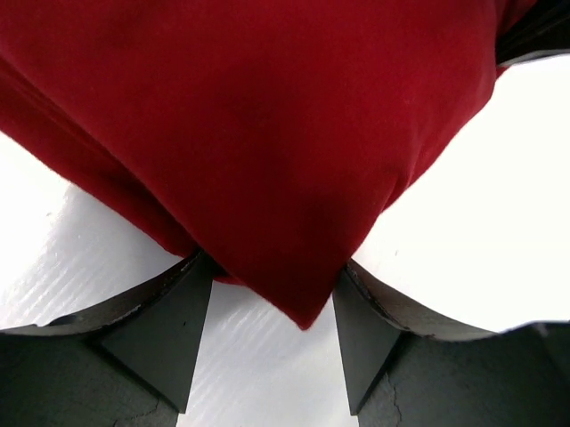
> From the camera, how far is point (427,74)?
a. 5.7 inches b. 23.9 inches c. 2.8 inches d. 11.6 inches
a
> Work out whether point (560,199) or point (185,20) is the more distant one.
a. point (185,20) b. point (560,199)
b
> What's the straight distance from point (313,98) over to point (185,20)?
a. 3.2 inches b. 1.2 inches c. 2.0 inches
c
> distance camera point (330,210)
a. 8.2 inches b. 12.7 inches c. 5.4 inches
c
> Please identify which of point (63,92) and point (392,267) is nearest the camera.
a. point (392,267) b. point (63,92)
b
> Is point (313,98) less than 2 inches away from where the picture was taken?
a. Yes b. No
b
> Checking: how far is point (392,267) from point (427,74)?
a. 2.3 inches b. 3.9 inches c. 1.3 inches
b
